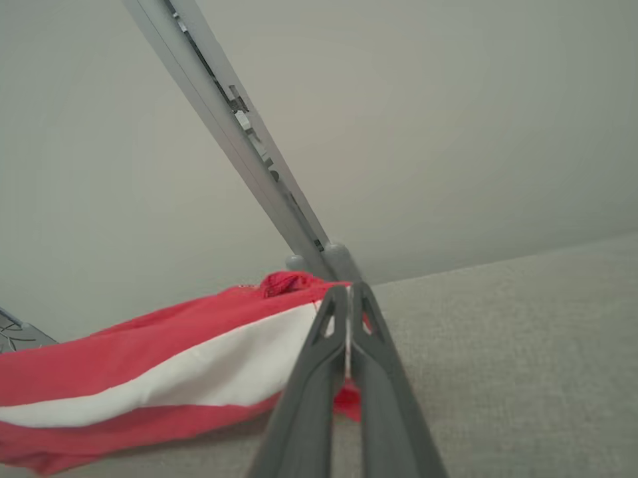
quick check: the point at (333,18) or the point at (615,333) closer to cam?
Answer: The point at (615,333)
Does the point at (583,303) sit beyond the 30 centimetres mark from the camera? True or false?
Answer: False
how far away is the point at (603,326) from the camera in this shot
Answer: 14.0 centimetres
